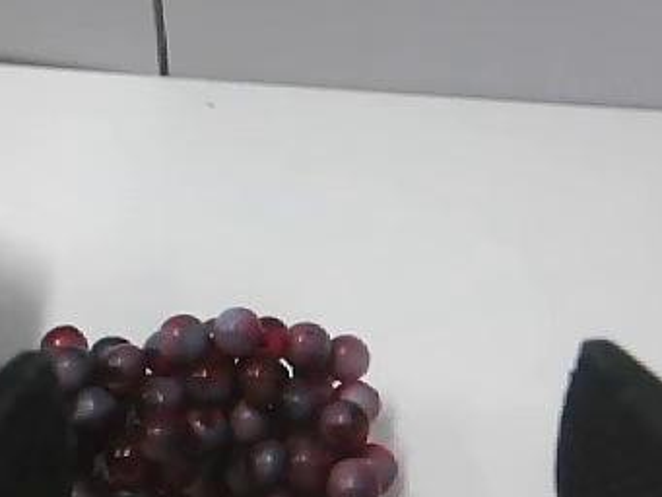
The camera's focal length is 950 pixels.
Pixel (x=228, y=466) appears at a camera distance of 13.6 inches.
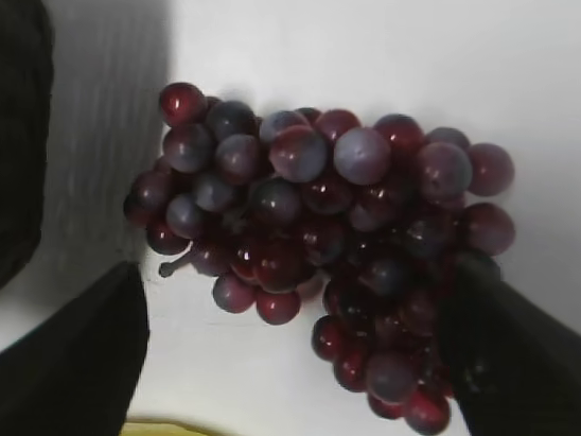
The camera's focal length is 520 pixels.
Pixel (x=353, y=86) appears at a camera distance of 8.2 inches.
